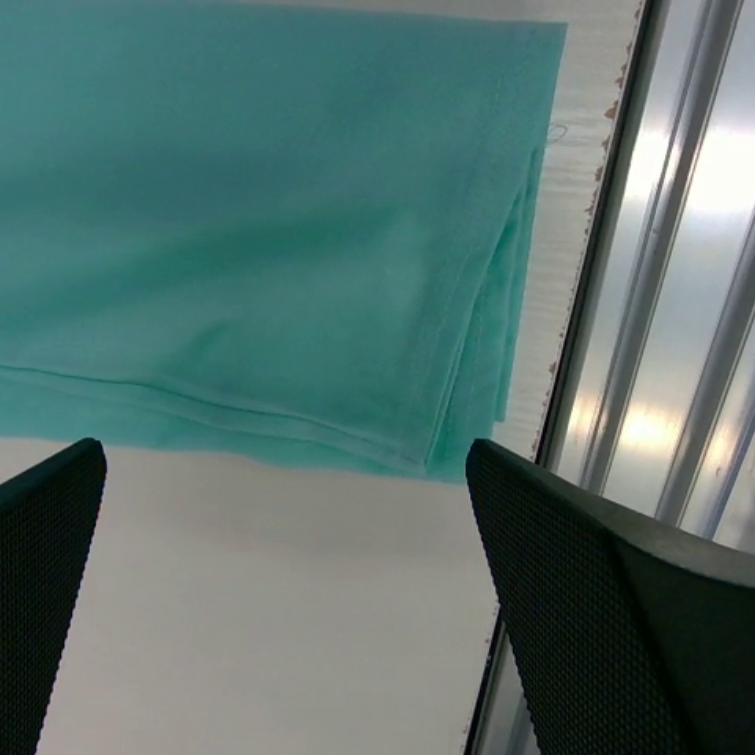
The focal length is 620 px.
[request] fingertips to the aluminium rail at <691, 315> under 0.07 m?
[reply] No.
